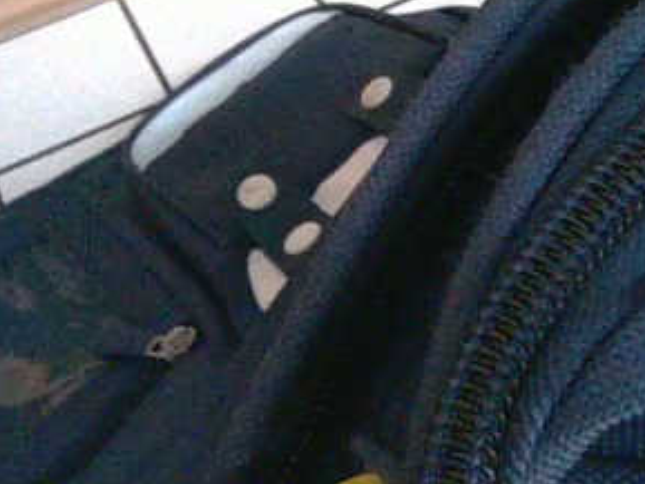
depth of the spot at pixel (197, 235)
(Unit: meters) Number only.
0.348
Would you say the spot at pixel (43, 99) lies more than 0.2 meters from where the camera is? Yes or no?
Yes.
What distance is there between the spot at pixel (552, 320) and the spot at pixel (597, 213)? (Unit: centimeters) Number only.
1.0
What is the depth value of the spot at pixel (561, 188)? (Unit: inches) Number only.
3.0
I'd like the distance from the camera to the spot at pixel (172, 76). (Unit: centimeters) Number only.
48.6
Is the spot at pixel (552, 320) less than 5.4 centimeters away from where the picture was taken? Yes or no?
No.
